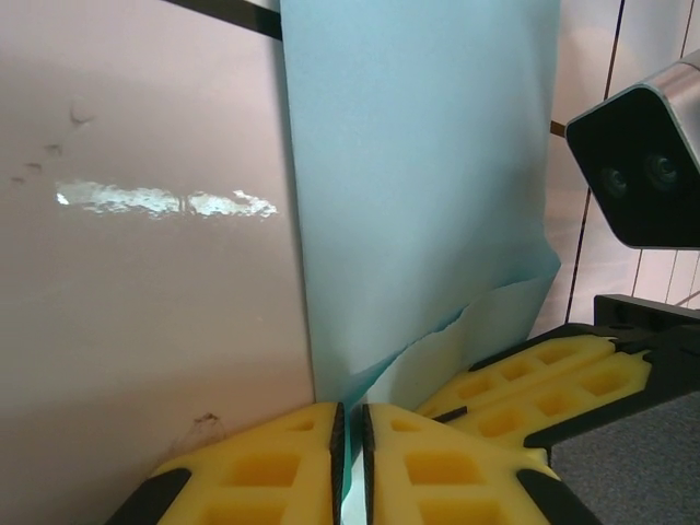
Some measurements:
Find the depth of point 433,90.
98mm.

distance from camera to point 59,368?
58mm.

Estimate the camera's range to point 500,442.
87mm.

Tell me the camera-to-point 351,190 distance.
87mm.

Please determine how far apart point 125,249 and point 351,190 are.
44mm.

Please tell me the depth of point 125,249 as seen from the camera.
60mm.

